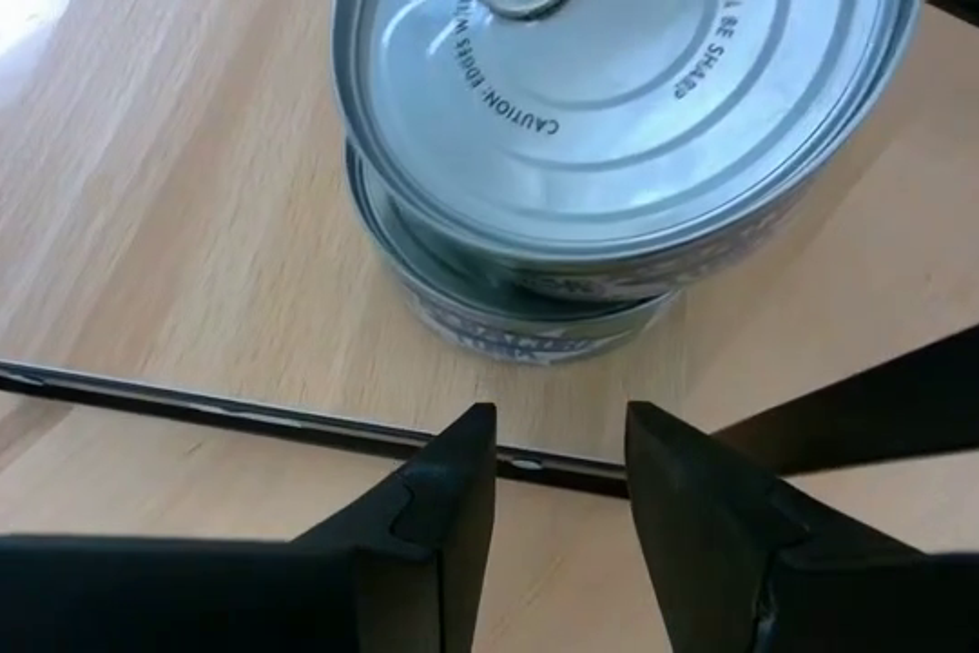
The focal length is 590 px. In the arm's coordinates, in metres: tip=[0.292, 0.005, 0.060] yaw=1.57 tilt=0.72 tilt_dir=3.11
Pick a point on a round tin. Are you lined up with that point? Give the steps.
Round tin: at (600, 136)
Spot straight below the gripper: (523, 483)
Error right in the image ≈ 0.005 m
Error up in the image ≈ 0.039 m
Image right, in the arm's axes = (cos(yaw), sin(yaw)) = (cos(1.57), sin(1.57)) = (0.001, 1.000)
Image up, in the arm's axes = (-sin(yaw), cos(yaw)) = (-1.000, 0.001)
Move = error right · image right + error up · image up = 0.005 · (0.001, 1.000) + 0.039 · (-1.000, 0.001) = (-0.039, 0.005) m
New position = tip + move = (0.292, 0.005) + (-0.039, 0.005) = (0.253, 0.010) m
Length of the move = √((-0.039)² + 0.005²) = 0.039 m
Lined up (within 0.02 m)? 0.039 ≥ 0.02, so no
